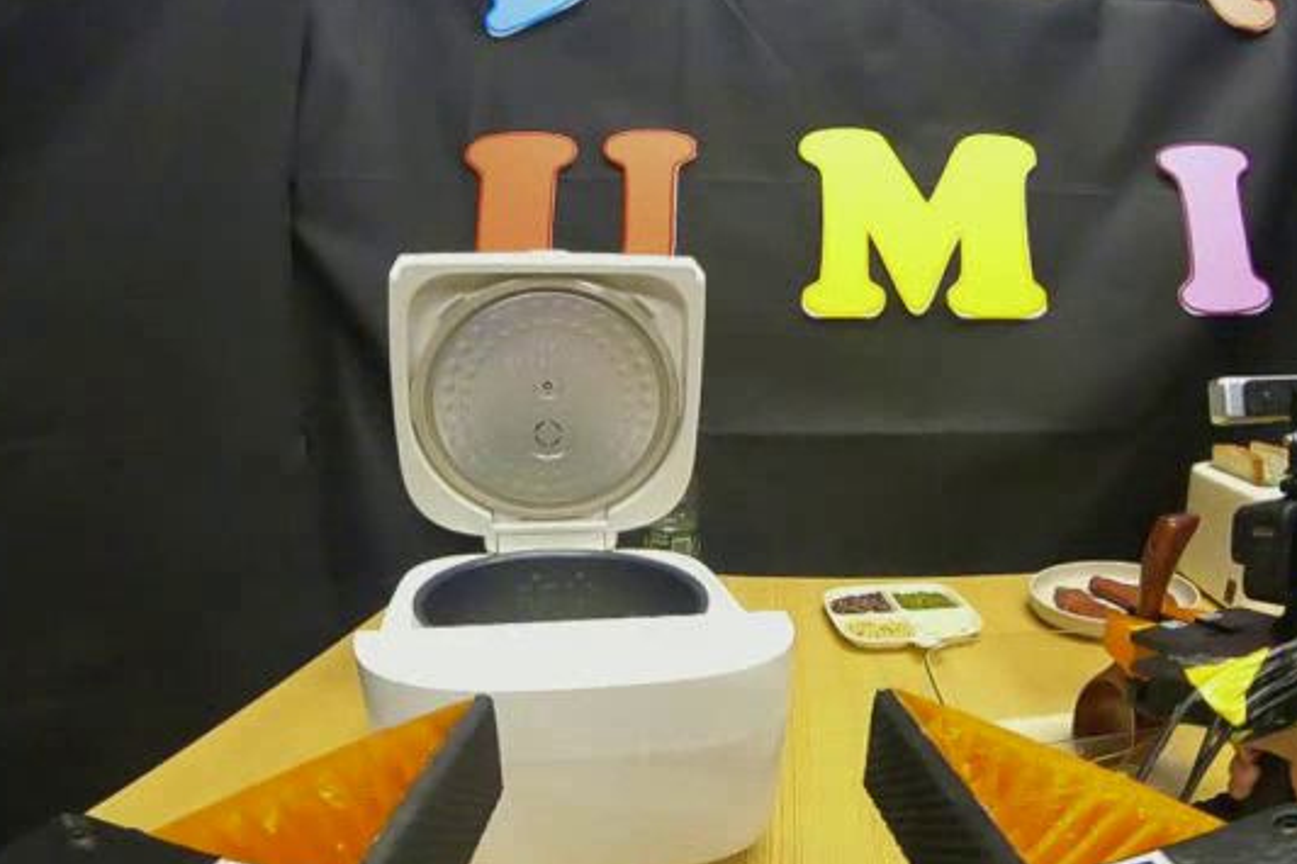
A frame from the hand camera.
I'm curious, is the lid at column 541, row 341 narrower than 49 cm?
[a] Yes
[b] No
Answer:
[a] Yes
where is the plate at column 1091, row 568 relative to the lid at column 541, row 341 in camera left/right, up/down, forward/back terms?
[a] left: 56.5 cm, then up: 28.5 cm, then forward: 26.8 cm
[b] right: 56.5 cm, then down: 28.5 cm, then forward: 26.8 cm
[c] left: 56.5 cm, then down: 28.5 cm, then forward: 26.8 cm
[d] right: 56.5 cm, then up: 28.5 cm, then forward: 26.8 cm
Answer:
[b] right: 56.5 cm, then down: 28.5 cm, then forward: 26.8 cm
